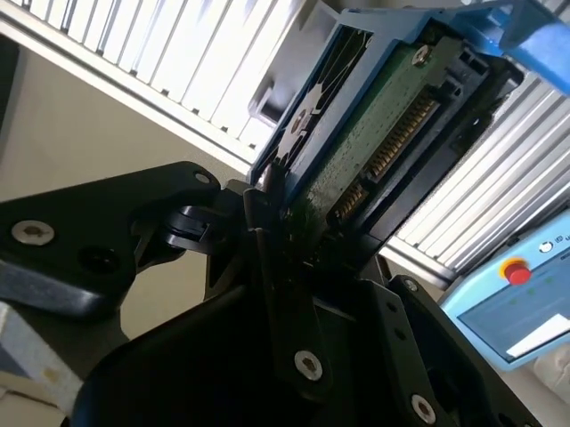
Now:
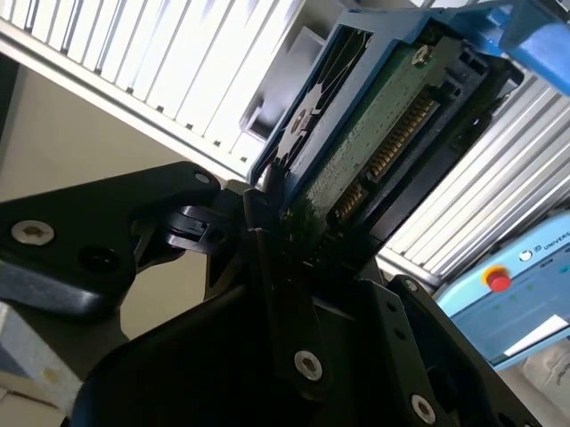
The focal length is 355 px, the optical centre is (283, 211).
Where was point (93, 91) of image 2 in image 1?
[95, 73]
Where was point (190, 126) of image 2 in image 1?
[196, 111]
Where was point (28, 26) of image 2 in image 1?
[26, 3]
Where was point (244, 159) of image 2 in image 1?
[252, 146]
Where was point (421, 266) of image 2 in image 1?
[435, 259]
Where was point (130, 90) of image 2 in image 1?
[134, 72]
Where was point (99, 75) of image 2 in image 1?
[101, 56]
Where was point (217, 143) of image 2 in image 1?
[225, 129]
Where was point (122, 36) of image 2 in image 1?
[126, 15]
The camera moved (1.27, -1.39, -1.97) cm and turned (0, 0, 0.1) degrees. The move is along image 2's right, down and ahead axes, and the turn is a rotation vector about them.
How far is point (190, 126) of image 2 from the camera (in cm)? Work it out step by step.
Match in image 1: (196, 111)
Lens distortion: small
Corrected for the turn = (196, 111) rotated by (0, 0, -0.1) degrees = (196, 111)
Shift in y = 111 - 126 = -15 px
Pixels from centre = 111 - 211 = -100 px
Depth = (focal length * move down - pixels from centre * move ahead) / shift = (355 * (-1.39) - (-100) * (-1.97)) / (-15) = (-493.45 - 197) / (-15) = -690.45 / (-15) = 46.0 cm
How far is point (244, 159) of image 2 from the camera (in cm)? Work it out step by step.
Match in image 1: (252, 146)
Lens distortion: small
Corrected for the turn = (252, 146) rotated by (0, 0, -0.1) degrees = (252, 146)
Shift in y = 146 - 159 = -13 px
Pixels from centre = 146 - 211 = -65 px
Depth = (focal length * move down - pixels from centre * move ahead) / shift = (355 * (-1.39) - (-65) * (-1.97)) / (-13) = (-493.45 - 128.05) / (-13) = -621.5 / (-13) = 47.8 cm
